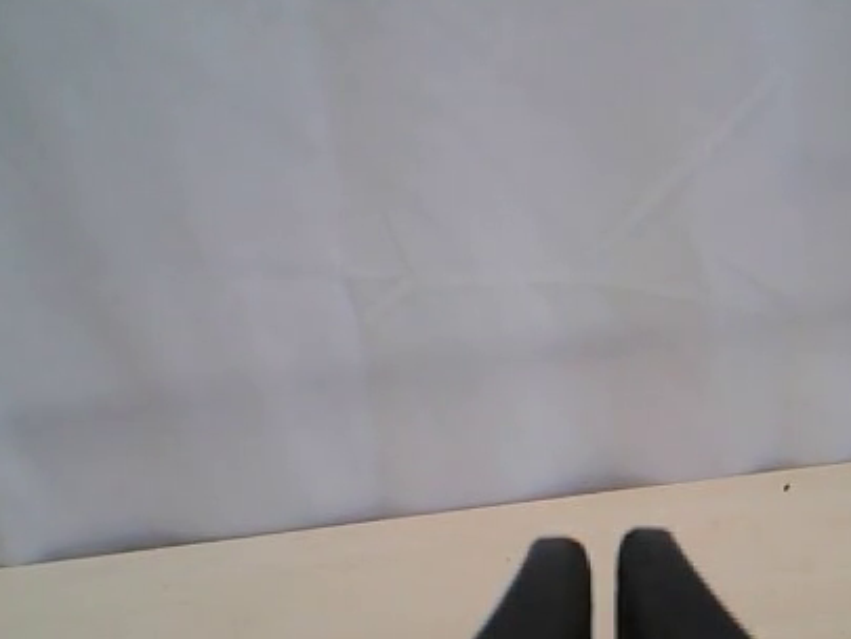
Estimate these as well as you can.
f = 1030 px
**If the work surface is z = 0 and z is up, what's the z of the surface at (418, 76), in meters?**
0.293 meters.

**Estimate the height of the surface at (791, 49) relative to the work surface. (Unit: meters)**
0.277 meters.

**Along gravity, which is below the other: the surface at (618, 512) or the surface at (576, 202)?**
The surface at (618, 512).

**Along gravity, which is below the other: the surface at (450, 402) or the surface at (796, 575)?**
The surface at (796, 575).

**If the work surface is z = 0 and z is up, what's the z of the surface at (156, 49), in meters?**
0.327 meters.

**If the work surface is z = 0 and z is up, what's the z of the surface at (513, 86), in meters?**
0.280 meters.

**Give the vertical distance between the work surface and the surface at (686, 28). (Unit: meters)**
0.296 meters.

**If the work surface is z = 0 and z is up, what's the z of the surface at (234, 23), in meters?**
0.334 meters.

